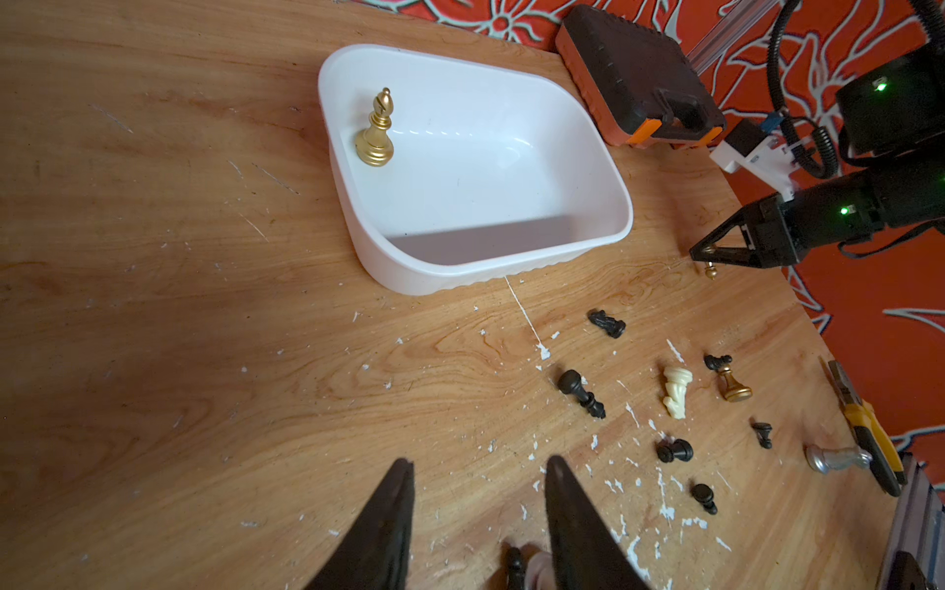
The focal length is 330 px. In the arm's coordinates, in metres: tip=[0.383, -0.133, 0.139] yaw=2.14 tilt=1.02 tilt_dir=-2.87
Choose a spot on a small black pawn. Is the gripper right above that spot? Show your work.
Small black pawn: pixel (704, 494)
Where the gripper would land: (387, 472)
Gap right in the image ≈ 0.268 m
Gap up in the image ≈ -0.016 m
Image right, in the arm's axes = (cos(yaw), sin(yaw)) = (cos(2.14), sin(2.14)) = (-0.539, 0.842)
Image up, in the arm's axes = (-sin(yaw), cos(yaw)) = (-0.842, -0.539)
Move = gap right × image right + gap up × image up = 0.268 × (-0.539, 0.842) + (-0.016) × (-0.842, -0.539) = (-0.131, 0.234) m
Goal = tip + move = (0.383, -0.133) + (-0.131, 0.234) = (0.252, 0.101) m
Distance to move = √((-0.131)² + 0.234²) = 0.268 m
Lined up (within 0.02 m)? 0.268 ≥ 0.02, so no
